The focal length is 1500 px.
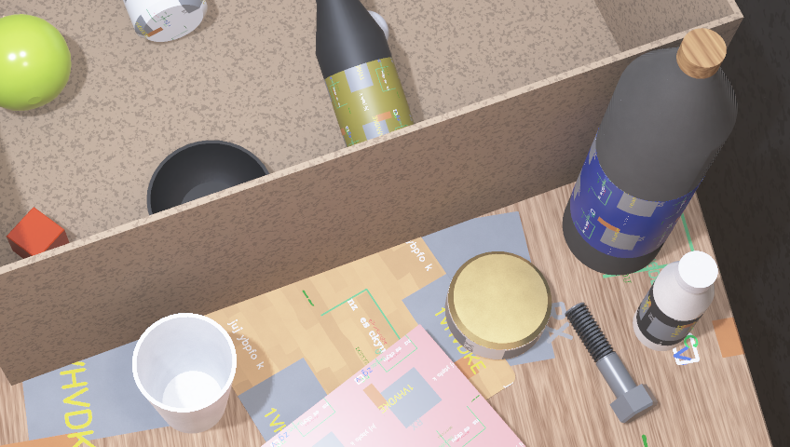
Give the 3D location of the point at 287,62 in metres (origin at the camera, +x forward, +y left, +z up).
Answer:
(1.329, 0.095, 0.142)

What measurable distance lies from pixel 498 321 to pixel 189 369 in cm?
25.2

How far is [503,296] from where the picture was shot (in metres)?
1.220

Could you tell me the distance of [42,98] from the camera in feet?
4.119

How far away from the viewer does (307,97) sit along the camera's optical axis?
131.7cm

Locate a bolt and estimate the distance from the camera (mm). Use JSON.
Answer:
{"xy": [611, 367], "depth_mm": 1215}

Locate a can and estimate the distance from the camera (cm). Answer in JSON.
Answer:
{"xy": [497, 304], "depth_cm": 121.7}

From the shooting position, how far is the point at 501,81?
4.380 ft

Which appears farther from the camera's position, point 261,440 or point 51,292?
point 261,440

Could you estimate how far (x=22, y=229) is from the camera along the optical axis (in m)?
1.217

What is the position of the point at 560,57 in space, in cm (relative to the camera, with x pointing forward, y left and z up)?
(134.8, -14.8, 14.9)

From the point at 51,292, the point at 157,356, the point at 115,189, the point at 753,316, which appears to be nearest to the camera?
the point at 51,292

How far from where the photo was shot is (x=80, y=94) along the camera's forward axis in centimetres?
130.4

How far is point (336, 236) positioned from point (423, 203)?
0.245 ft

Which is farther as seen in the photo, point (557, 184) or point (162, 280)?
point (557, 184)

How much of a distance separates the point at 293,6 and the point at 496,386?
39.2cm

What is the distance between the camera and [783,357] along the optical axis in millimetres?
1577

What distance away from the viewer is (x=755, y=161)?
5.140ft

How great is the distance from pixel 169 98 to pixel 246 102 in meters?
0.067
